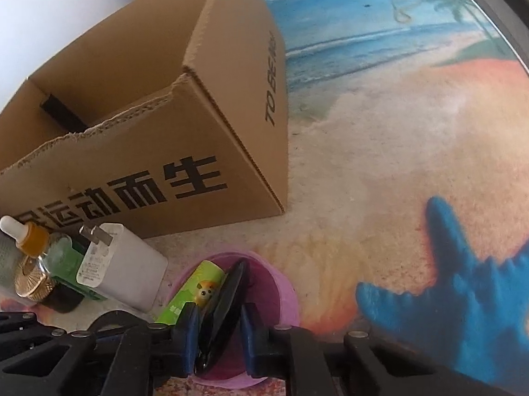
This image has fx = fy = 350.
Ignoring the half of the frame that the part of the open cardboard box at pixel <148, 135> is in, which half remains to look at, left or right?
=> right
Dragging a cursor across the photo from the right edge to the left edge, which would it pass first, the white charger or the pink cup?
=> the pink cup
In a horizontally flipped copy of this photo, which side would the pink cup be on compared with the white charger, left or right?
=> left
